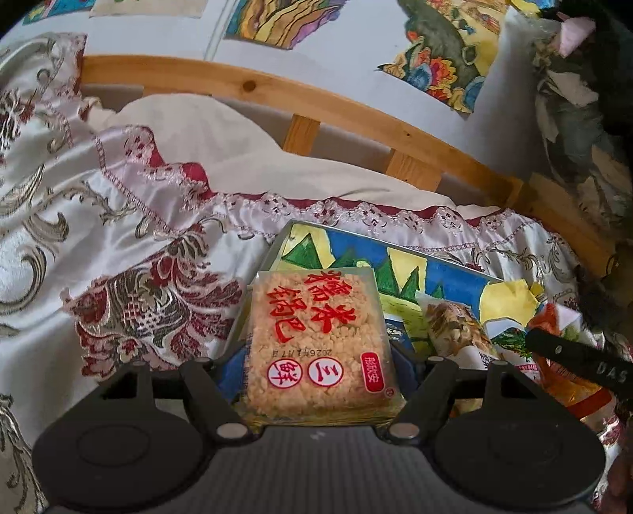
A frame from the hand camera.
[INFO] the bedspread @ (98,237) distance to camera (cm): 22
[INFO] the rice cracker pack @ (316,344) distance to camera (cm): 14
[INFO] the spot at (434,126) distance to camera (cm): 52
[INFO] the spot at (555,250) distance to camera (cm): 39
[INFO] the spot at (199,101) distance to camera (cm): 36
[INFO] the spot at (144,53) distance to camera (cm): 34
